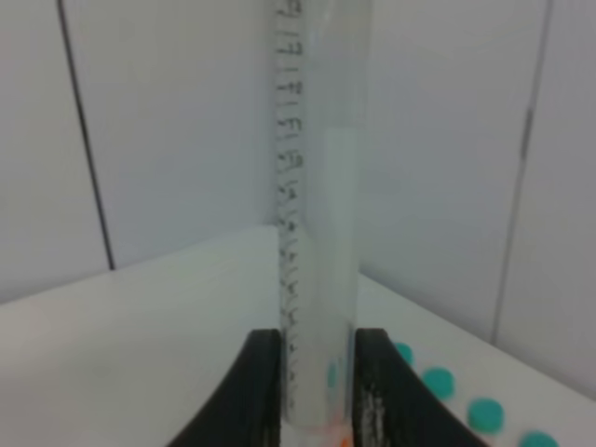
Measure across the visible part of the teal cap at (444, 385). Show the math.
Real size ≈ 2.4 cm
Edges: (429, 370), (453, 394)
Apparent size = √((453 - 429)² + (394 - 370)²) = 34 px
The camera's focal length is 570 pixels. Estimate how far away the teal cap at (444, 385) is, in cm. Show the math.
Distance = focal length · real size / apparent size = 570 · 2.4 / 34 = 40.2 cm
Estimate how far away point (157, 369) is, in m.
0.580
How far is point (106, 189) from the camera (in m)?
0.734
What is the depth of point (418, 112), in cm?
63.0
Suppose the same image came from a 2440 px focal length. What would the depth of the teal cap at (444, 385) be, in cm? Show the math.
Distance = focal length · real size / apparent size = 2440 · 2.4 / 34 = 172.2 cm
